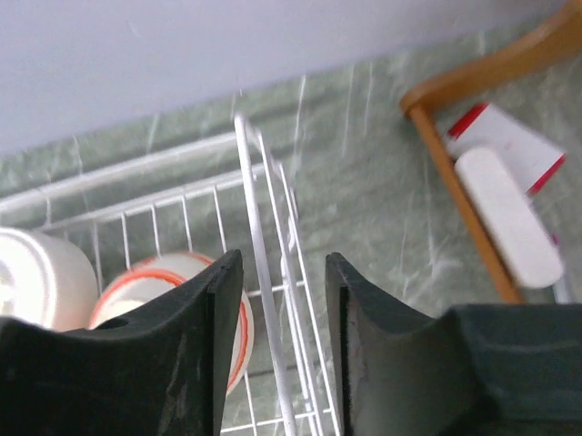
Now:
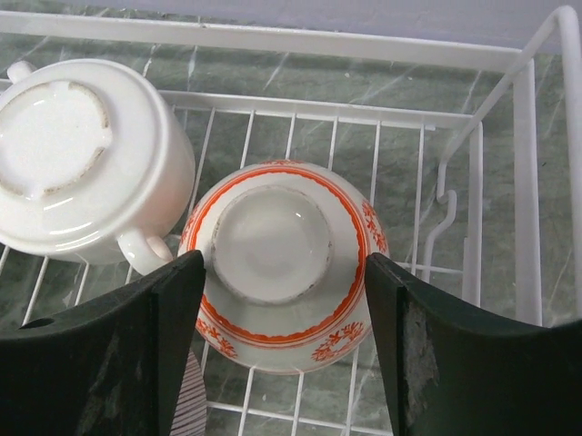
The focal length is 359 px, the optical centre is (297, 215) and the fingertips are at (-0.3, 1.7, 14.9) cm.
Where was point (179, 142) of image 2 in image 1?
[72, 260]
